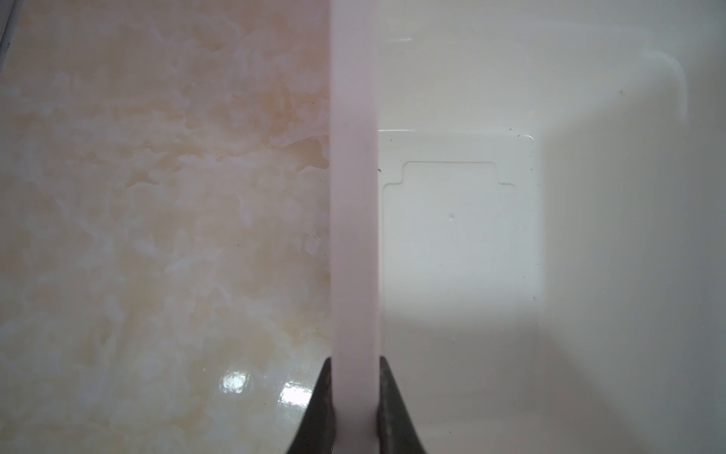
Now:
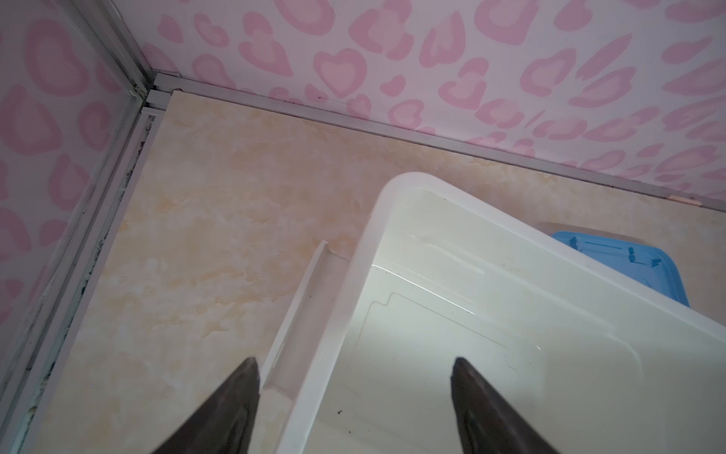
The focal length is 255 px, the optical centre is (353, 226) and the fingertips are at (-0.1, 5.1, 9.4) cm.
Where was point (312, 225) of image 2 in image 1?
[285, 66]
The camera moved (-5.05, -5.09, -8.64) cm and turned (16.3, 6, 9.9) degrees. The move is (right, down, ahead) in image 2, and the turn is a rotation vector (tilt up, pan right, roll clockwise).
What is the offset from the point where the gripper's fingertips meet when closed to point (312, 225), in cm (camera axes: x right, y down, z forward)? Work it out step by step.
Same point in image 1: (285, 66)
Lens distortion: small
Without the rotation = (285, 66) rotated by (-16.3, -6, -9.9) degrees = (247, 164)
Shift in x = 247 - 312 = -65 px
Pixels from centre = 247 - 353 = -106 px
Depth = (focal length * move right - pixels from centre * move ahead) / shift = (255 * (-5.05) - (-106) * (-8.64)) / (-65) = (-1287.75 - 915.84) / (-65) = -2203.59 / (-65) = 33.9 cm
Right of the camera = (x - centre x) * depth / focal length = (312 - 353) * 33.9 / 255 = -5.5 cm
Down from the camera = (y - centre y) * depth / focal length = (225 - 226) * 33.9 / 255 = -0.1 cm
From the fingertips = (right, down, depth) - fingertips = (-5.5, -0.1, 33.9) - (-0.1, 5.1, 9.4) = (-5.4, -5.2, 24.5) cm
Between the fingers? no
